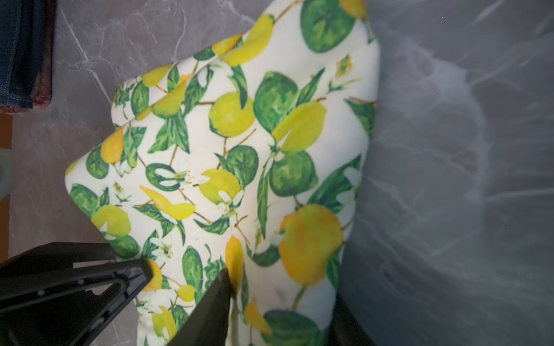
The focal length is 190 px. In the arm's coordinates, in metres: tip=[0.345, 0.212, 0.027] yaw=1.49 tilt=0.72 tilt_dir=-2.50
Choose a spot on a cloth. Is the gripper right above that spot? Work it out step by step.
Cloth: at (222, 178)
Going straight down, the gripper lands at: (268, 278)
Error right in the picture ~ -0.027 m
Error up in the picture ~ 0.045 m
Picture right, in the arm's axes = (cos(yaw), sin(yaw)) = (cos(1.49), sin(1.49)) = (0.081, 0.997)
Picture up, in the arm's axes = (-sin(yaw), cos(yaw)) = (-0.997, 0.081)
Move = error right * picture right + error up * picture up = -0.027 * (0.081, 0.997) + 0.045 * (-0.997, 0.081) = (-0.047, -0.023) m
Goal = tip + move = (0.345, 0.212) + (-0.047, -0.023) = (0.298, 0.189) m
Distance to move = sqrt((-0.047)**2 + (-0.023)**2) = 0.052 m
Lined up (within 0.02 m)? 0.052 >= 0.02, so no
